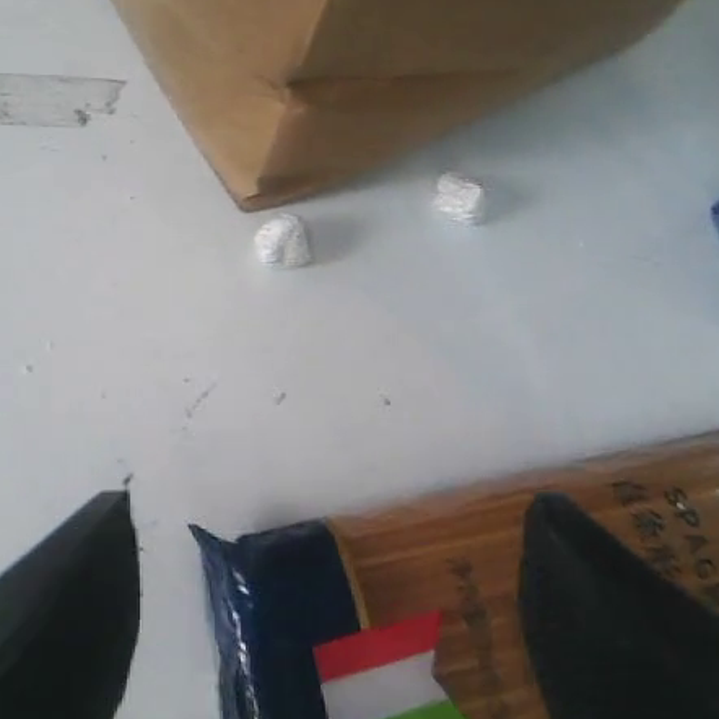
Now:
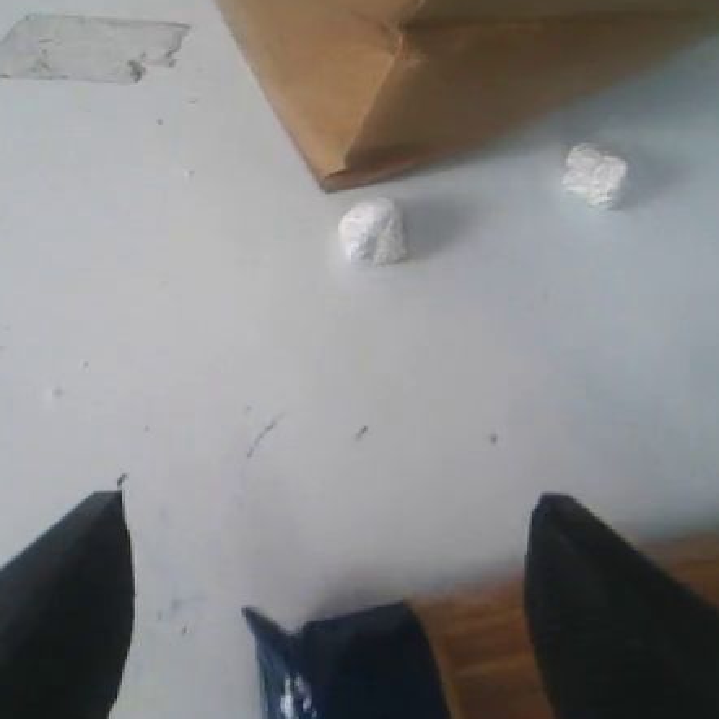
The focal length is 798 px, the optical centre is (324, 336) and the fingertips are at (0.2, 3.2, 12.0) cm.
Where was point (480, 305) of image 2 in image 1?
[372, 298]
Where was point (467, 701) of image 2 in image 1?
[365, 582]
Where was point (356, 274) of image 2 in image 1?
[270, 276]
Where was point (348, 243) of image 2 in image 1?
[262, 250]
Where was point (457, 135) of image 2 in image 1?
[345, 166]
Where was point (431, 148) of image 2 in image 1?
[325, 176]
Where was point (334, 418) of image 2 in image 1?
[256, 387]
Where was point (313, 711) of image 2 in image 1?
[246, 592]
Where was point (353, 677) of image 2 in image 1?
[277, 566]
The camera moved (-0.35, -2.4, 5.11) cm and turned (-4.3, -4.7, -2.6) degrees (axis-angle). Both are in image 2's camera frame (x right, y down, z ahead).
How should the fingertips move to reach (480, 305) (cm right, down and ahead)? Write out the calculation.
Match in image 1: (372, 298)
Lens distortion: small
With the camera's turn undone = (372, 298) rotated by (4.3, 4.7, 2.6) degrees = (442, 241)
Shift in y = 241 - 305 = -64 px
Pixels from centre = 241 - 336 = -95 px
Depth = (focal length * move down - pixels from centre * move ahead) / shift = (798 * (-2.4) - (-95) * 5.11) / (-64) = (-1915.2 - (-485.45)) / (-64) = -1429.75 / (-64) = 22.3 cm
Right of the camera = (x - centre x) * depth / focal length = (480 - 324) * 22.3 / 798 = 4.4 cm
Down from the camera = (y - centre y) * depth / focal length = (305 - 336) * 22.3 / 798 = -0.9 cm
From the fingertips = (right, down, depth) - fingertips = (4.4, -0.9, 22.3) - (0.2, 3.2, 12.0) = (4.2, -4.1, 10.3) cm
Between the fingers? no
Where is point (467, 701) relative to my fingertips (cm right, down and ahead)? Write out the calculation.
Match in image 1: (365, 582)
Lens distortion: small
With the camera's turn undone = (365, 582) rotated by (4.3, 4.7, 2.6) degrees = (420, 522)
Shift in y = 522 - 701 = -179 px
Pixels from centre = 522 - 336 = 186 px
Depth = (focal length * move down - pixels from centre * move ahead) / shift = (798 * (-2.4) - 186 * 5.11) / (-179) = (-1915.2 - 950.46) / (-179) = -2865.66 / (-179) = 16.0 cm
Right of the camera = (x - centre x) * depth / focal length = (467 - 324) * 16.0 / 798 = 2.9 cm
Down from the camera = (y - centre y) * depth / focal length = (701 - 336) * 16.0 / 798 = 7.3 cm
From the fingertips = (right, down, depth) - fingertips = (2.9, 7.3, 16.0) - (0.2, 3.2, 12.0) = (2.7, 4.1, 4.0) cm
Between the fingers? no
